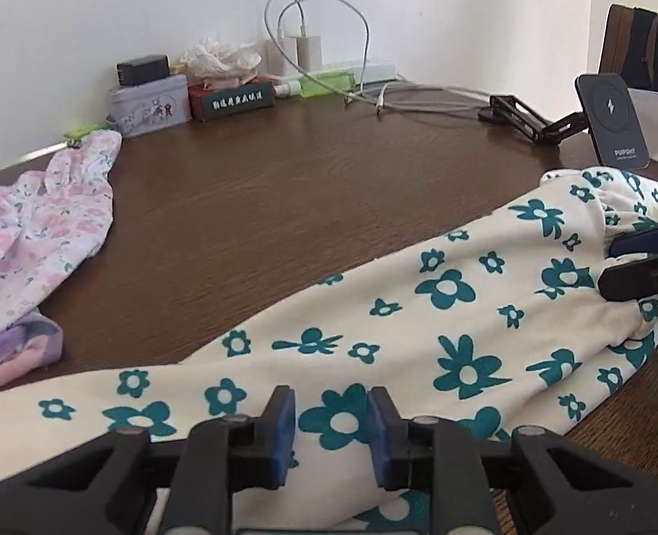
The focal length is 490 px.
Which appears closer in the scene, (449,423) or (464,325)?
(449,423)

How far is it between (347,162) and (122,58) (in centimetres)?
39.9

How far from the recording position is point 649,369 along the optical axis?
0.19 meters

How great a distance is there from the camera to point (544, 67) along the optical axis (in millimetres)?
1041

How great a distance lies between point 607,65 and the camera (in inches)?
31.21

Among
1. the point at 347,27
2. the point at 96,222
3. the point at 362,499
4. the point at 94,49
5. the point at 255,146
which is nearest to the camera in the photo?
the point at 362,499

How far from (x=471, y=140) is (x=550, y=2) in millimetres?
799

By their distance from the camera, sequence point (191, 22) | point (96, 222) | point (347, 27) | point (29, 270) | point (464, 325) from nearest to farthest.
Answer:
point (464, 325) < point (29, 270) < point (96, 222) < point (191, 22) < point (347, 27)

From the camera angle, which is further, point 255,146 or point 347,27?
point 347,27

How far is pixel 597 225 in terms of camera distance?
24.8 centimetres

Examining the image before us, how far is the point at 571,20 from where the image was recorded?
3.347 ft

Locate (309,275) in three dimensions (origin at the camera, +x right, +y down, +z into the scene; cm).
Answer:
(-1.1, 0.5, 27.8)

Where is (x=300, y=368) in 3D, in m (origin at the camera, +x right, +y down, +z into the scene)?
(-0.010, 0.035, 0.165)

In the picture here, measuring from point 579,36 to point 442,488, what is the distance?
135.2 cm

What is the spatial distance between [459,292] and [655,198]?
7.56 inches

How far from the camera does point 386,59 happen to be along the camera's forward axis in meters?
0.81

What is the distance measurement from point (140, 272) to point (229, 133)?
0.29 meters

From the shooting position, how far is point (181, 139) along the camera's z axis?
0.54 m

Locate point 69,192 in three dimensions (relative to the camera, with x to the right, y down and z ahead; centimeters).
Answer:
(-23.8, -7.0, 39.5)

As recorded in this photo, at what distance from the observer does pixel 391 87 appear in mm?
695

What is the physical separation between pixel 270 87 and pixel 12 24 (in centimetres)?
38.0

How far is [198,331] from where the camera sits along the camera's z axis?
0.789ft

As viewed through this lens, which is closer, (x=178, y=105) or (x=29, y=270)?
(x=29, y=270)
